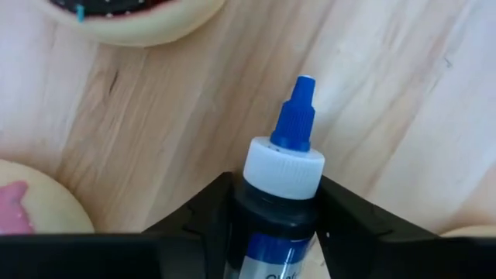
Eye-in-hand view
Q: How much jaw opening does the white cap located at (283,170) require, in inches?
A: 0.6
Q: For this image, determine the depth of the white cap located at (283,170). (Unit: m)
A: 0.083
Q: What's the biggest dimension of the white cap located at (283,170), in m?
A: 0.026
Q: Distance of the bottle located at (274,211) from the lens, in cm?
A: 8.2
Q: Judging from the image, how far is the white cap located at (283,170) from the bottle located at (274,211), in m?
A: 0.014
